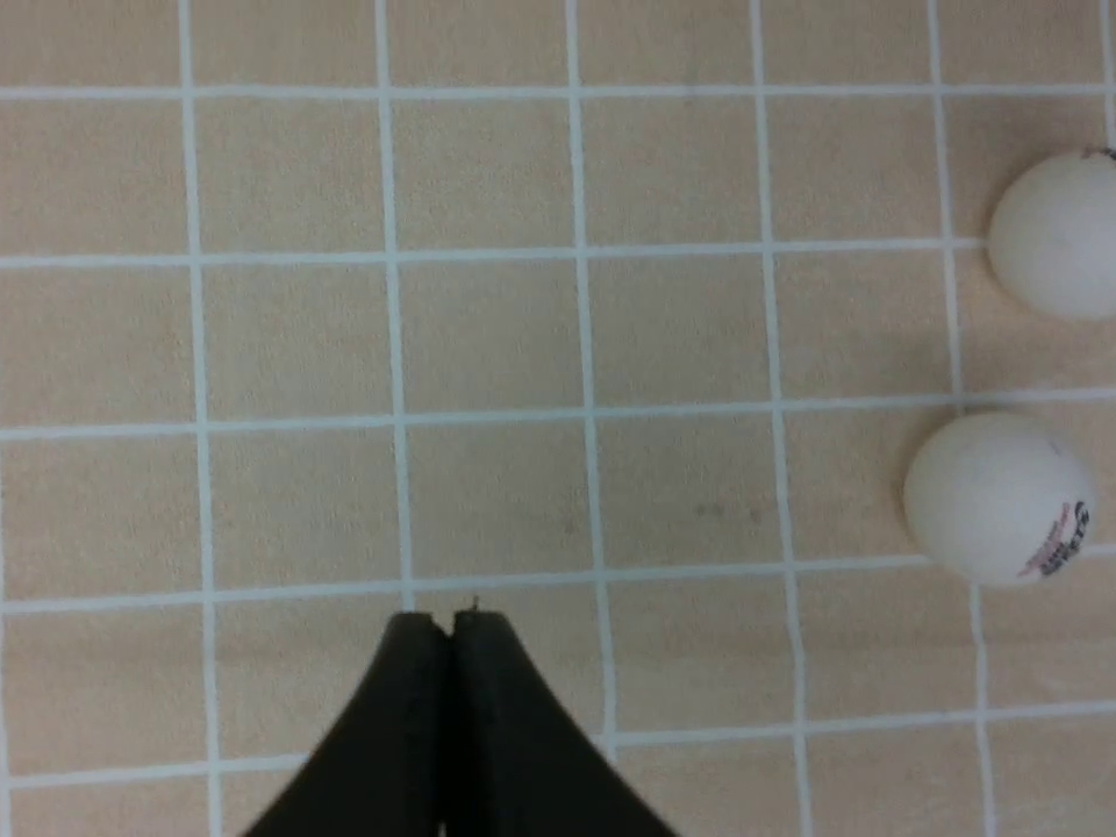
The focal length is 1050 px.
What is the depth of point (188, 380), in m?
0.251
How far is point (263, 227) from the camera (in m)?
0.254
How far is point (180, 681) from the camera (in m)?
0.247
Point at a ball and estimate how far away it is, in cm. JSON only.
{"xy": [1002, 495], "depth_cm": 22.9}
